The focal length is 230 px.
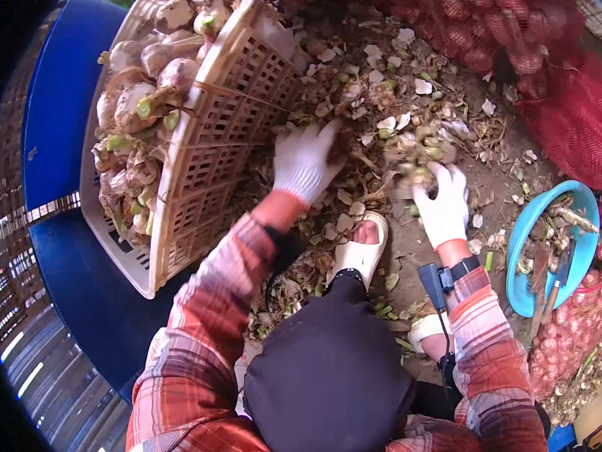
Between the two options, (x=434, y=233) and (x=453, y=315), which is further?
(x=434, y=233)

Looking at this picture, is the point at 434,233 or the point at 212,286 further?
the point at 434,233

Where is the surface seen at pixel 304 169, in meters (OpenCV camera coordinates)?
(0.005, -0.082, 0.335)

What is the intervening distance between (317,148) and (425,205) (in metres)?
0.199

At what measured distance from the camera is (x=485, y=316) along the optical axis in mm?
224

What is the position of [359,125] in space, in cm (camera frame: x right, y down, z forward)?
(11.4, -20.2, 42.6)

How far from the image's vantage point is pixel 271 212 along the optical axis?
12.50 inches

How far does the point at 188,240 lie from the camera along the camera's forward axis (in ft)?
1.407

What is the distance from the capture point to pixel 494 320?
0.213m

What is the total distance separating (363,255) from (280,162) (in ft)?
0.782

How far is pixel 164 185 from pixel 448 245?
16.00 inches

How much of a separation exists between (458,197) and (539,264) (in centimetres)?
35.3

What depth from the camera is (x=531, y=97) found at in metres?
0.236

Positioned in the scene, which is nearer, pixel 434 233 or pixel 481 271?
pixel 481 271

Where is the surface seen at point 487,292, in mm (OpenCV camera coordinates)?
(260, 95, 238)

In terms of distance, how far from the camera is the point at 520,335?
0.460m

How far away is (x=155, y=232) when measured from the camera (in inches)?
11.65

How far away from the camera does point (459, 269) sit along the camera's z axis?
0.894 feet

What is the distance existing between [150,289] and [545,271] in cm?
88.9

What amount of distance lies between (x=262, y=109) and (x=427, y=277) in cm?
39.0

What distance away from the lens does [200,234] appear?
1.539ft
